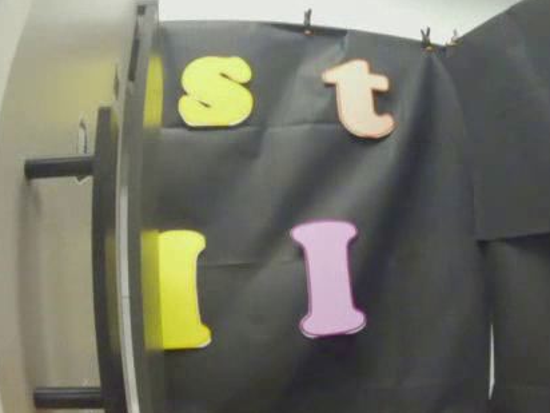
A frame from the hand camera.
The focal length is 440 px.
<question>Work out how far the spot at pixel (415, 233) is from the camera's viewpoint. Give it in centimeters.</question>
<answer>~99.3 cm</answer>
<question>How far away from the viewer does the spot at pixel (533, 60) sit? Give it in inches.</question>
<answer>~34.0 in</answer>
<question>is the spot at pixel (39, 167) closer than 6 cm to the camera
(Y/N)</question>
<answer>N</answer>
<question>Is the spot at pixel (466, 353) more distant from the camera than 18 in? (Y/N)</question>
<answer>Y</answer>
